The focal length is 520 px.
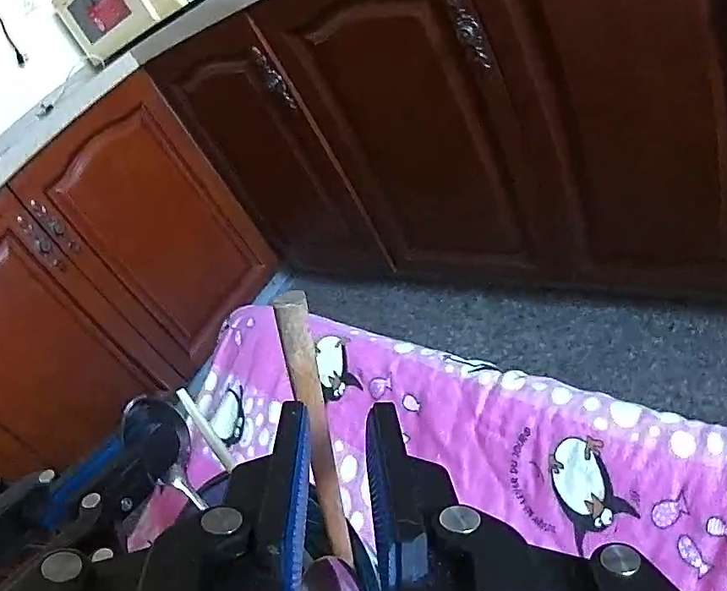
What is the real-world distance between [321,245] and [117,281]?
505 millimetres

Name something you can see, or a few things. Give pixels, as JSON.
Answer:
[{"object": "wooden-handled ladle", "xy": [315, 432]}]

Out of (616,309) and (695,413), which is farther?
(616,309)

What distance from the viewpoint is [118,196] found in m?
1.058

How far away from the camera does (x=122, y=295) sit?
1.093 m

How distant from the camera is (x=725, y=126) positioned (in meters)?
0.564

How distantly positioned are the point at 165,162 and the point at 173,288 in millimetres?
305

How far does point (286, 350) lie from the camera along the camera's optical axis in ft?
0.413

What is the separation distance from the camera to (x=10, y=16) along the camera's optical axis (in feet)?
3.855

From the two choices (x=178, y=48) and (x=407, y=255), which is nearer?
(x=178, y=48)

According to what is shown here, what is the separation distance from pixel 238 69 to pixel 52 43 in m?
0.900

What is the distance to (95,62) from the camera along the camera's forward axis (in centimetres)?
135.0

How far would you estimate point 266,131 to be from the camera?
104.7cm

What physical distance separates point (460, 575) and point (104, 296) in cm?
115.0

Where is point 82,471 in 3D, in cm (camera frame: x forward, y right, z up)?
(15.6, -9.7, -6.2)

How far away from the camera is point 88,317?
3.393 feet

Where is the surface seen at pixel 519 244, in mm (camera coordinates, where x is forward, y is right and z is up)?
(965, 299, 96)
